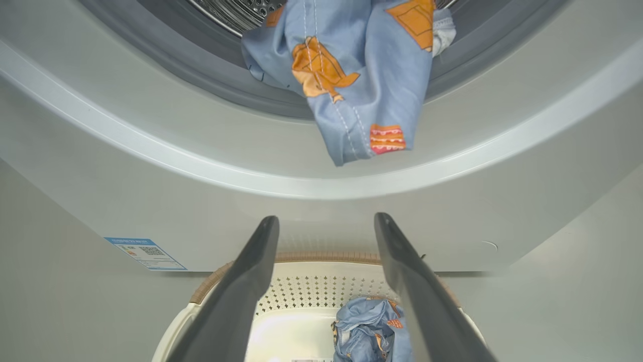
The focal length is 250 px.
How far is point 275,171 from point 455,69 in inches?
6.79

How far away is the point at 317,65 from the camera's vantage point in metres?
0.127

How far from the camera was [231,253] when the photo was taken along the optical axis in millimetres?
336

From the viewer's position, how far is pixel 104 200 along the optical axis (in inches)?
9.65

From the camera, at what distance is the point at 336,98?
0.108 metres

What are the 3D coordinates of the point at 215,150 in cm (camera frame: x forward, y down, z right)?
(22.2, -3.7, -9.6)

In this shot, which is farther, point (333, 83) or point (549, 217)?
point (549, 217)

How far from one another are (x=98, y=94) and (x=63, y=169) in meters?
0.091

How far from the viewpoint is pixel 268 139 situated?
0.710 feet

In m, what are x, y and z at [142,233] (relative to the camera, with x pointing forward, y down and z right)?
(0.293, 0.051, -0.217)

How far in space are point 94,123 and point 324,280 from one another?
0.284 metres

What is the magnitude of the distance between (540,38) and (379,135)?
145 millimetres

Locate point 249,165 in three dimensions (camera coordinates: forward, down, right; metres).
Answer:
(0.239, -0.025, -0.070)

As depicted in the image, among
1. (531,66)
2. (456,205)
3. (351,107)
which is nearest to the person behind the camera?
(351,107)

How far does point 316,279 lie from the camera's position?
32.3cm

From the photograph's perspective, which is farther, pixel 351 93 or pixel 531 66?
pixel 531 66

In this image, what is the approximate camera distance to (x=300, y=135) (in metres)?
0.212

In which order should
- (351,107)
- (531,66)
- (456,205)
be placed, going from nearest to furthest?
(351,107), (531,66), (456,205)

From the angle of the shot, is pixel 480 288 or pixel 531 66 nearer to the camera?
pixel 531 66

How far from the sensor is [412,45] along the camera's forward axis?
12.8cm

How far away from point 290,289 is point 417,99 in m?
0.296

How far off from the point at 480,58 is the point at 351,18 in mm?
93

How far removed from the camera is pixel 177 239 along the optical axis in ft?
1.000
